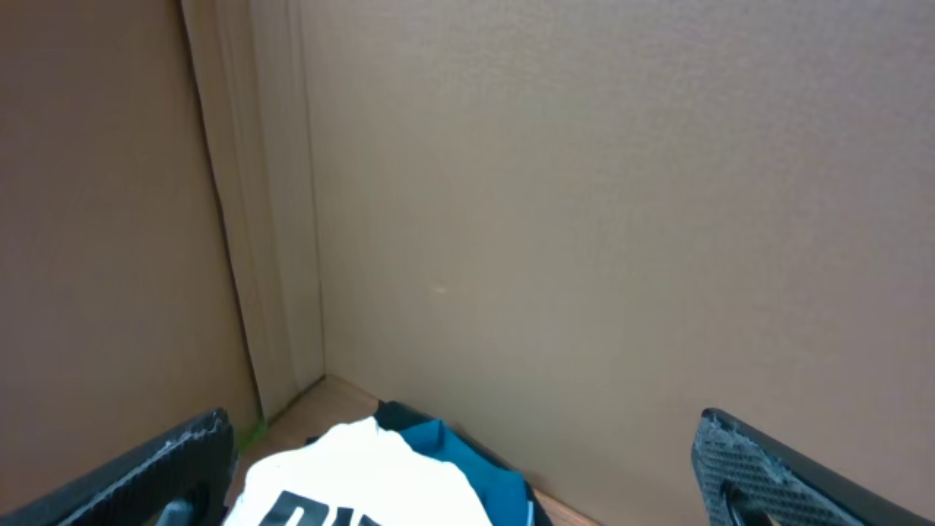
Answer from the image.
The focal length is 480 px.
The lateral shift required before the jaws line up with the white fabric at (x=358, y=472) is 10.3 cm left.
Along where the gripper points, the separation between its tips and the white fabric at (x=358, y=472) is 24.2 cm.
